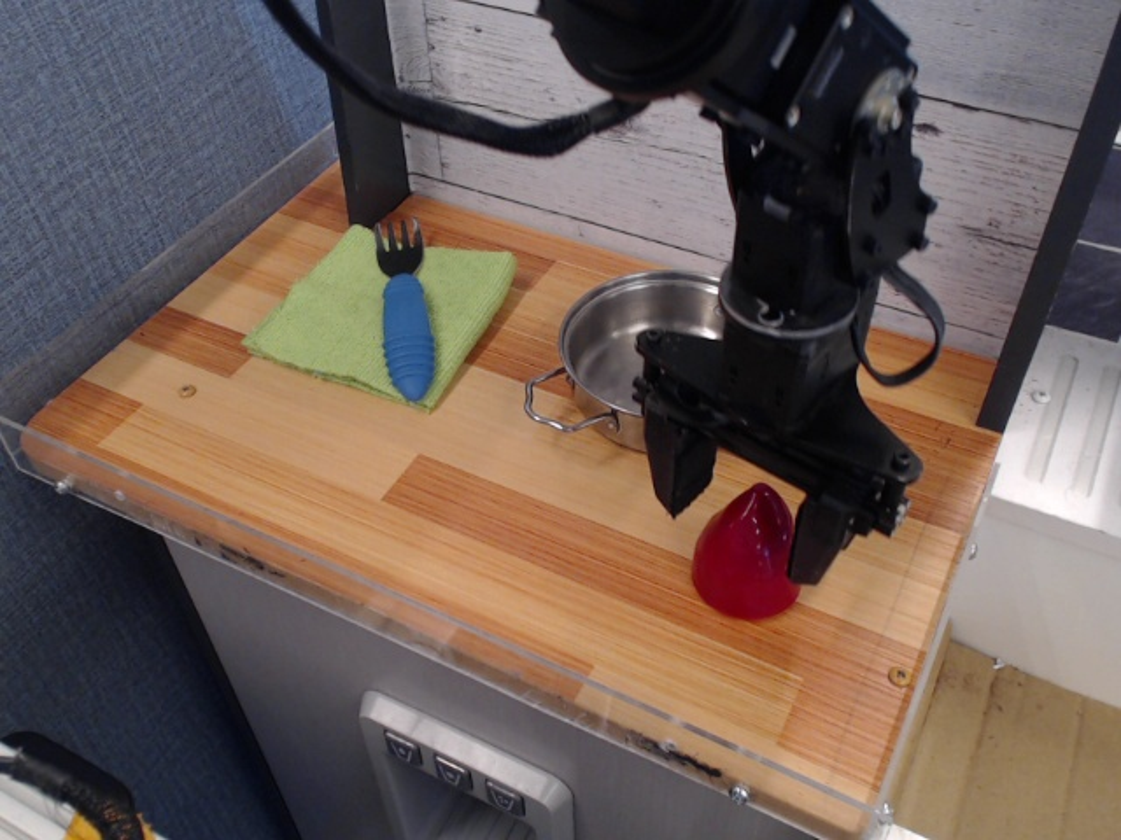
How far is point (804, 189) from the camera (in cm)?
28.5
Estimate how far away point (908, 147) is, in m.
0.268
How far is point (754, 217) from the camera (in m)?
0.290
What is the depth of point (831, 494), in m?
0.331
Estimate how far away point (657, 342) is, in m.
0.362
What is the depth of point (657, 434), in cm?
36.8
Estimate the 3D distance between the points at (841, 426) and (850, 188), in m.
0.094
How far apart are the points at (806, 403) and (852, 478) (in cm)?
2.8
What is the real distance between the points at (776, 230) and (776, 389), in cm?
5.5
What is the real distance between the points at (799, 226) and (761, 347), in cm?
4.6
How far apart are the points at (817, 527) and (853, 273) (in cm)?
9.2
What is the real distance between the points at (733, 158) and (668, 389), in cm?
9.6
